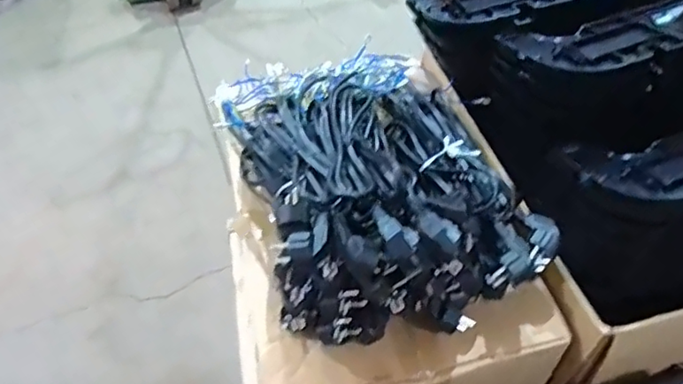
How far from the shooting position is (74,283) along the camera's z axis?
5.775 feet

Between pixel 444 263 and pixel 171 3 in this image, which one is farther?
pixel 171 3

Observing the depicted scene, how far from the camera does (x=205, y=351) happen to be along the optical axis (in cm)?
166.2

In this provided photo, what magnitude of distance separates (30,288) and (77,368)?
0.328 meters

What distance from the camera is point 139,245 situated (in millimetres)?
1837

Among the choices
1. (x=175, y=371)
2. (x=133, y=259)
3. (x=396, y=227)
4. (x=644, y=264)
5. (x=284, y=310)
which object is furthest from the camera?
(x=133, y=259)

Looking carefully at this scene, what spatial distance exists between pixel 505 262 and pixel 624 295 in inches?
7.96

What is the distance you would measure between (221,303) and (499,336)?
48.68 inches

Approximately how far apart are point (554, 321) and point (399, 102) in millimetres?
349

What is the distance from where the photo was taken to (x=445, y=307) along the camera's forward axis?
24.92 inches

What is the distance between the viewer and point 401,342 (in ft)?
2.157

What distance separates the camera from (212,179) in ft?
6.321

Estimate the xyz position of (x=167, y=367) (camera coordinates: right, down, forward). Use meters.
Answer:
(-0.491, 0.496, 1.640)

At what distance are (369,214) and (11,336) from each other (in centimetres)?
147.3

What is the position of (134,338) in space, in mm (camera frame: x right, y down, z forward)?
(-601, 426, 1690)

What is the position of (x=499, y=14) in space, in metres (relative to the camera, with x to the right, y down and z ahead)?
(0.217, -0.244, 0.799)

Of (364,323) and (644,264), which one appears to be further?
(644,264)

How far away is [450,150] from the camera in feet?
2.428

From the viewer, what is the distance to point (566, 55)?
747mm

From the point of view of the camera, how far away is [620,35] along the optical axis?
0.750 meters

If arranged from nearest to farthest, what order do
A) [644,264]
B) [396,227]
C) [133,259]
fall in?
1. [396,227]
2. [644,264]
3. [133,259]

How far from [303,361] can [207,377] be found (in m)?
1.106

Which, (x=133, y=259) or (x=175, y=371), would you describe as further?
(x=133, y=259)
